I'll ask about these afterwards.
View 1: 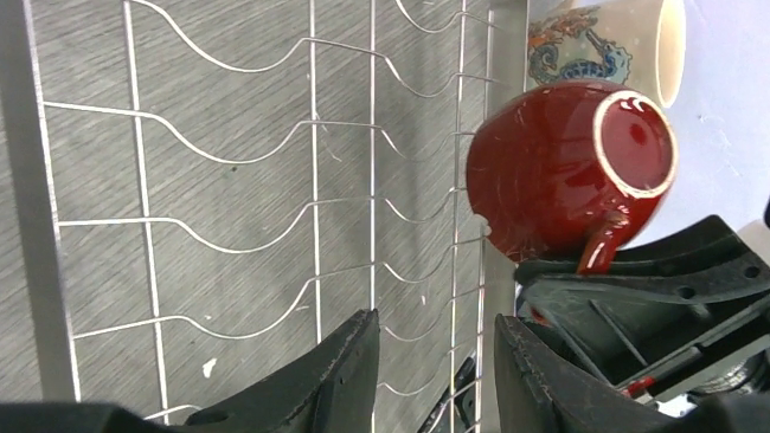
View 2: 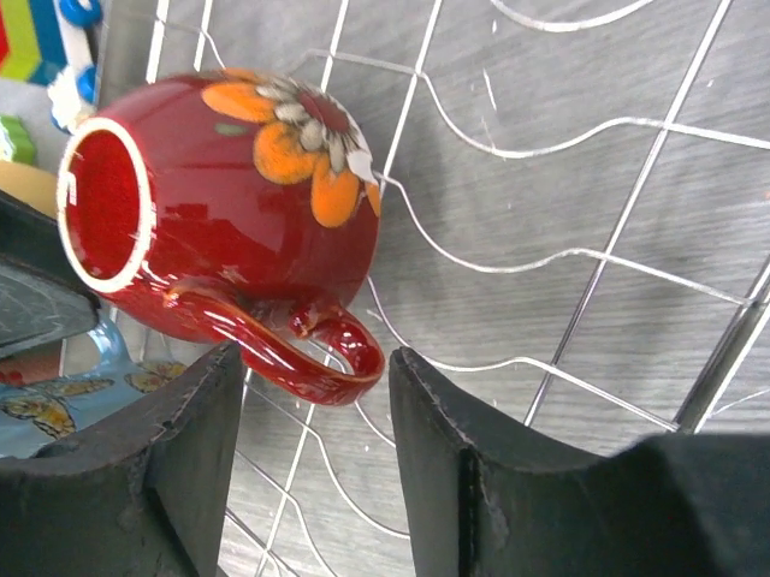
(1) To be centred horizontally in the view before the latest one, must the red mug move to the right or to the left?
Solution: left
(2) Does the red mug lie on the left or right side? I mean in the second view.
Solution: left
